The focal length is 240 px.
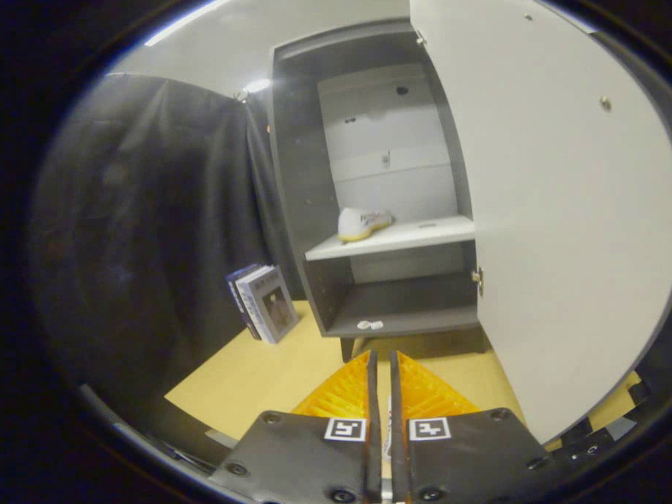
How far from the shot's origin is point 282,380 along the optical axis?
53.7cm

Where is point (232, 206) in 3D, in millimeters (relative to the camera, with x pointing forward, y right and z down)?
(948, -450, -220)

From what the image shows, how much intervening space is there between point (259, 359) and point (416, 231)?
2.027ft

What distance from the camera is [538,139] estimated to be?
0.116 meters

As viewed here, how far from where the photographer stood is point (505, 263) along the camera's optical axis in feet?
0.797

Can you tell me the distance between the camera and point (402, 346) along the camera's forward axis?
21.63 inches

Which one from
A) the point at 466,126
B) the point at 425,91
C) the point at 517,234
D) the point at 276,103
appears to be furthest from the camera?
the point at 425,91

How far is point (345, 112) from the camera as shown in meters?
0.615

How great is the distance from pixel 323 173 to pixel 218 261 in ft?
1.827

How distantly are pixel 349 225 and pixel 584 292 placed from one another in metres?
0.414

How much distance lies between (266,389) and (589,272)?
26.65 inches

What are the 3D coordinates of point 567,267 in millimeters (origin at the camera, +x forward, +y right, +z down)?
(115, 167, 12)

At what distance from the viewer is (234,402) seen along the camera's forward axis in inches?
18.36

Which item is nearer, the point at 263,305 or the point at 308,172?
the point at 308,172

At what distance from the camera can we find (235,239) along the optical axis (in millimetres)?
950

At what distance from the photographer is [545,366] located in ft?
0.458

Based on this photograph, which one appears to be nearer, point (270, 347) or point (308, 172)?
point (308, 172)
